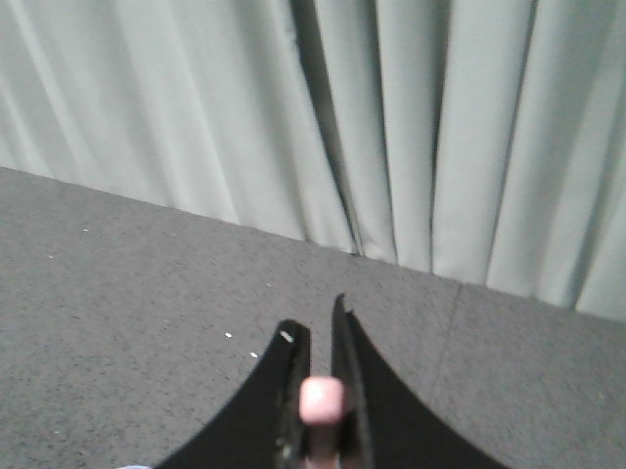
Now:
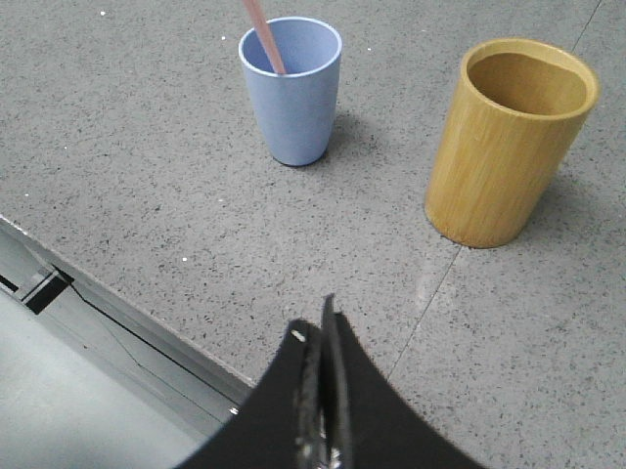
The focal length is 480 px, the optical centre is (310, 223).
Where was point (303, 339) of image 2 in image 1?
on the gripper
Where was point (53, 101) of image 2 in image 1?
out of view
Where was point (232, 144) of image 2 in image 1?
out of view
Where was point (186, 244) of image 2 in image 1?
out of view
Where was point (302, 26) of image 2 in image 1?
out of view
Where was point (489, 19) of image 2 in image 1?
hidden
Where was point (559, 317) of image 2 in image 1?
out of view
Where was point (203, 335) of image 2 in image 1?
out of view
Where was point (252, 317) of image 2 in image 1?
out of view
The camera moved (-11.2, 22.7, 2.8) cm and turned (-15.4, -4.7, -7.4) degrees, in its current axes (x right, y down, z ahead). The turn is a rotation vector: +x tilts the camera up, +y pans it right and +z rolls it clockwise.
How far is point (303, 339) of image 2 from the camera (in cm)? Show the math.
In image 1: it moves with the camera, so can't triangulate
Estimated depth: about 9.9 cm
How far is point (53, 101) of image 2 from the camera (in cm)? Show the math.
In image 1: out of view, so can't triangulate
Estimated depth: about 50.0 cm
